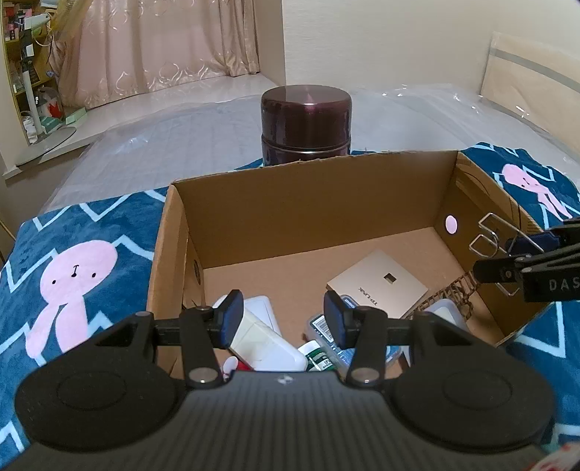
(1) Less than 3.6 inches from the camera: is that where the white rectangular block seen at (262,342) is? (Y/N)
Solution: N
(2) Estimate depth: the open cardboard box seen at (307,187). I need it in inches.
Solution: Approximately 10.7 inches
(3) Check: the blanket seen at (77,261) nearer than 20 inches to camera? (Y/N)
Solution: Y
(4) How much is the distance from the white rectangular block seen at (262,342) to the blanket seen at (77,261)? I need it in inches.
Solution: Approximately 12.8 inches
(5) Can you tell if point (141,59) is closer to the camera than point (488,332)? (Y/N)
Solution: N
